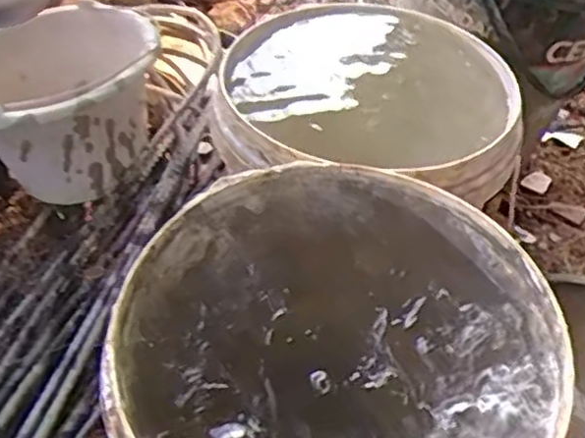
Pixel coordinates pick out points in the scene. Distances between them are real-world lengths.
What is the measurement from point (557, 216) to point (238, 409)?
716 mm

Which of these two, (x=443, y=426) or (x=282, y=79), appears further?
(x=282, y=79)

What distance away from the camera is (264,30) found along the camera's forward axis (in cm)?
77.3

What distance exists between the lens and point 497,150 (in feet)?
2.115

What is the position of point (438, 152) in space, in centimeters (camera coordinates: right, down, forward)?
(17.2, -7.8, 84.8)

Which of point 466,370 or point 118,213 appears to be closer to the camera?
point 466,370

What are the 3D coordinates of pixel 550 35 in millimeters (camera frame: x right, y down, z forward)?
(305, -217, 852)

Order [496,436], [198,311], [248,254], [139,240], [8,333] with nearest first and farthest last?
1. [496,436]
2. [198,311]
3. [248,254]
4. [8,333]
5. [139,240]

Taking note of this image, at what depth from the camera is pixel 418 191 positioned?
574mm

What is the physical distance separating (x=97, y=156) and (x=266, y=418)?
46.3 centimetres

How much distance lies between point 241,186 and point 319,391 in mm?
166

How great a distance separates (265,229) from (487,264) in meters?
0.178

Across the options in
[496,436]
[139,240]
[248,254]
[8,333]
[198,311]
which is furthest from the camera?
[139,240]

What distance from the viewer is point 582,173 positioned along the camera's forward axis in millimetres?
1116

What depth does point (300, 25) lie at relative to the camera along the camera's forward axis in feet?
2.544

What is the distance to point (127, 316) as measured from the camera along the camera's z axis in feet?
1.634

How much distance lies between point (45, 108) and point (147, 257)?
31.9 centimetres

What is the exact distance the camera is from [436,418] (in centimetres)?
47.4

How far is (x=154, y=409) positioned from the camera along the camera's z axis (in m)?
0.479

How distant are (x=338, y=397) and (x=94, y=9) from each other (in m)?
0.634

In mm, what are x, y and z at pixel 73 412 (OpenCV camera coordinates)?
(-233, 206, 774)

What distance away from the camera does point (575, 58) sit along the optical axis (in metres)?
0.893

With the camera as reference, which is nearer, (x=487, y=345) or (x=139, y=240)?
(x=487, y=345)
